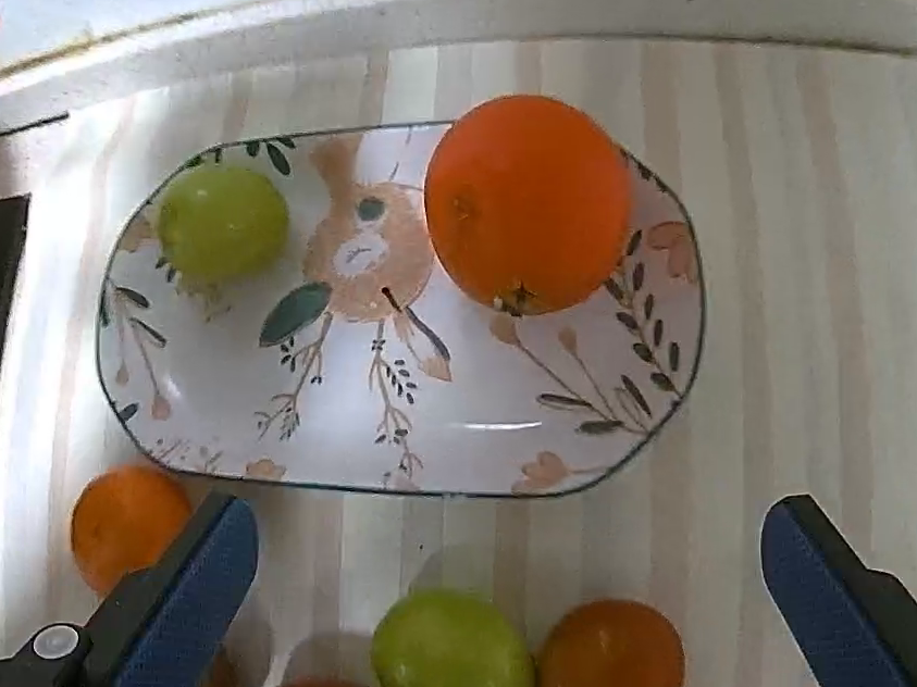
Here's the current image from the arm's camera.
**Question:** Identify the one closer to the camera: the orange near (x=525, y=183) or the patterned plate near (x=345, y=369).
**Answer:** orange

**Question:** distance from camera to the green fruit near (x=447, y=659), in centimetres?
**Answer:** 20.6

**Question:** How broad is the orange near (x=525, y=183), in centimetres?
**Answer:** 7.1

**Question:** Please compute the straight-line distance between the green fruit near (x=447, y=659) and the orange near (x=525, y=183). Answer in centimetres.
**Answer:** 16.3

